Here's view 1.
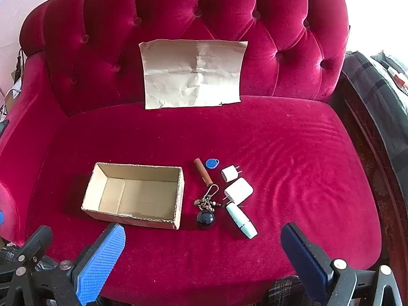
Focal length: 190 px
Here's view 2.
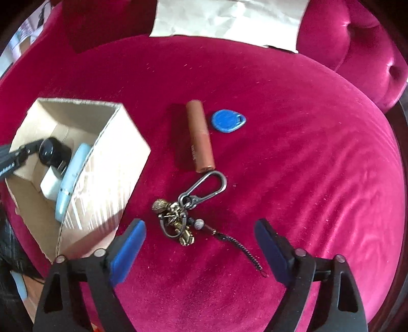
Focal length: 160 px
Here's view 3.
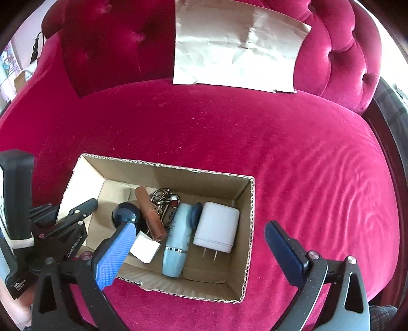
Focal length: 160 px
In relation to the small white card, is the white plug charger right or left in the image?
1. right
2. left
1
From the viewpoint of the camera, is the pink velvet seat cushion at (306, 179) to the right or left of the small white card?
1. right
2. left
1
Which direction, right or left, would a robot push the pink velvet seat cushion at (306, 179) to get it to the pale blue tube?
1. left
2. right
1
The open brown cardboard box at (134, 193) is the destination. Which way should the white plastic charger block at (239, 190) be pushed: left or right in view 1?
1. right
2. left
2
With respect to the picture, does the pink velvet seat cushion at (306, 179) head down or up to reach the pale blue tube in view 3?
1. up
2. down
2
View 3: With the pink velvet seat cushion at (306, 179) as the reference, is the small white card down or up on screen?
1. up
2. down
2
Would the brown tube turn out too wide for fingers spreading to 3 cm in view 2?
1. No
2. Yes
1
